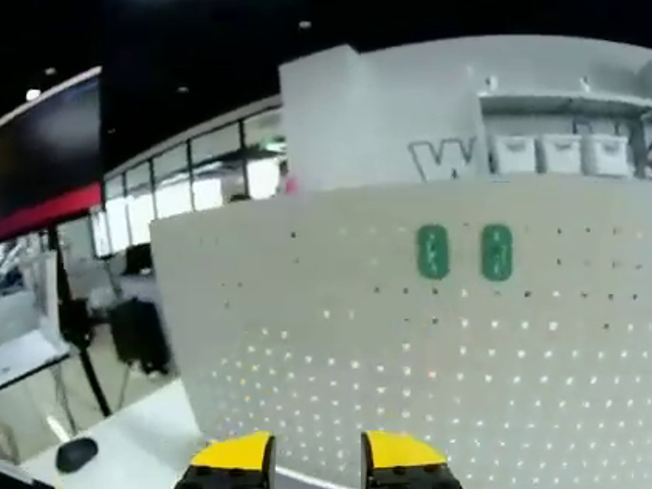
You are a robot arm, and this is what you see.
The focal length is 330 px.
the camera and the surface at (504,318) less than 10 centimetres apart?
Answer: no
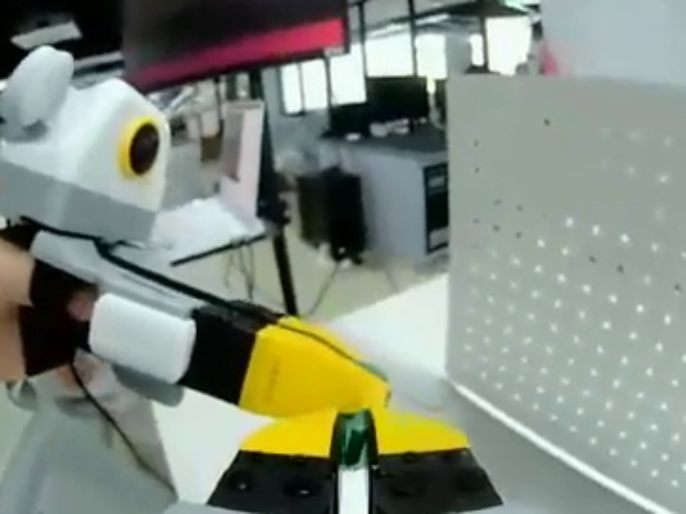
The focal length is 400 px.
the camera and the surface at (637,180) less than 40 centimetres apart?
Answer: yes
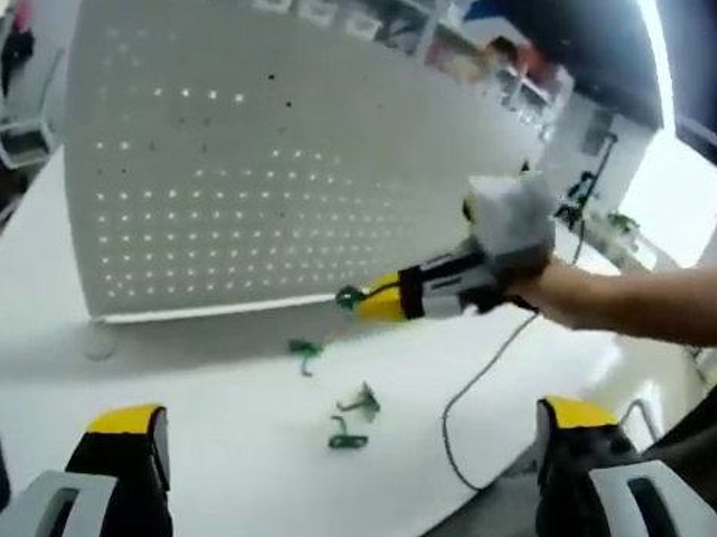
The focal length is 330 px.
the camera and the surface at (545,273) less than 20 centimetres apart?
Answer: no
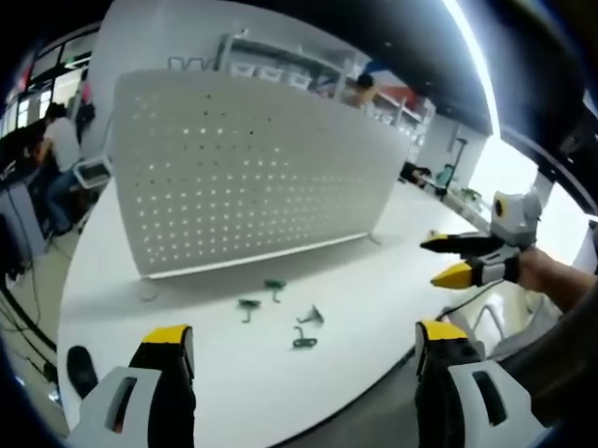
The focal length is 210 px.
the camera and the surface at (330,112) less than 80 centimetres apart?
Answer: yes
